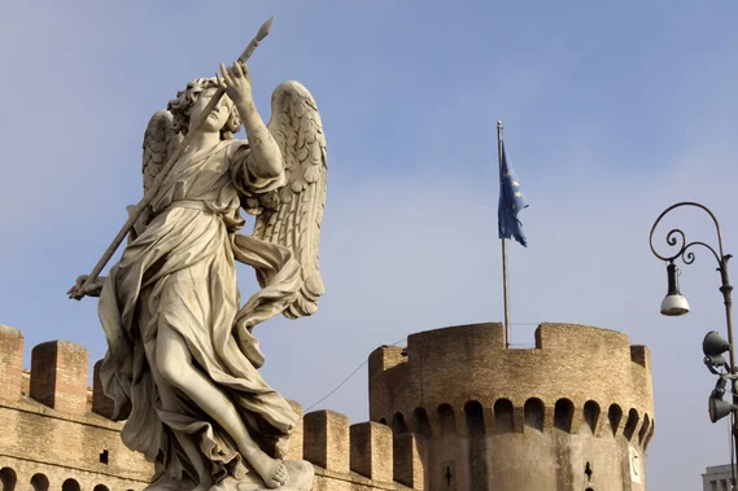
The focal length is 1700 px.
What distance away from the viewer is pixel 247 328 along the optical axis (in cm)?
739

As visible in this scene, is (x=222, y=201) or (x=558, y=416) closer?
(x=222, y=201)

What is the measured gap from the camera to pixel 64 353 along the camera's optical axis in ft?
83.9

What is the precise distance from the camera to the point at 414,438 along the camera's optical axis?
3577 centimetres

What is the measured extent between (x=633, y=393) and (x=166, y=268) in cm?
3147

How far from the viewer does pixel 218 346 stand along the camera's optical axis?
7226 mm

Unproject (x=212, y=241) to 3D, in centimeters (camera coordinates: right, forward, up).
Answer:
(-68, 743, 2)

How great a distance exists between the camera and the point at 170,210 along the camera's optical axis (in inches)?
295

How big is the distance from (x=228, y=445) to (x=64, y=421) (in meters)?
19.7

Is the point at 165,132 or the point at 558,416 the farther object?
the point at 558,416

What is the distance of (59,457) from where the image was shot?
26558 mm

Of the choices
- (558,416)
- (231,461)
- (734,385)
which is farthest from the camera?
(558,416)

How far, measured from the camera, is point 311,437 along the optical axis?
31.0 meters

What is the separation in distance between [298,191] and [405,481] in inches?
1100

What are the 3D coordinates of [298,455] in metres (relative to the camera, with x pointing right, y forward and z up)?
(-1.26, 30.54, -3.77)

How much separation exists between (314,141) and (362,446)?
25775 millimetres

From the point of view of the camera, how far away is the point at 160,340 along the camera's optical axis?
7140mm

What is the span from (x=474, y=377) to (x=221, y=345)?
2951 centimetres

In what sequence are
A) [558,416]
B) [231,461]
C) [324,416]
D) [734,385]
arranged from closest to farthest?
1. [231,461]
2. [734,385]
3. [324,416]
4. [558,416]

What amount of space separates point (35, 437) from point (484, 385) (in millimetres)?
12794

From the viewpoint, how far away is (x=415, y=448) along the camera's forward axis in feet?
118

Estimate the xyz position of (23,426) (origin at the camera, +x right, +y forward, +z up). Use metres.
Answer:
(-5.24, 25.90, -2.76)
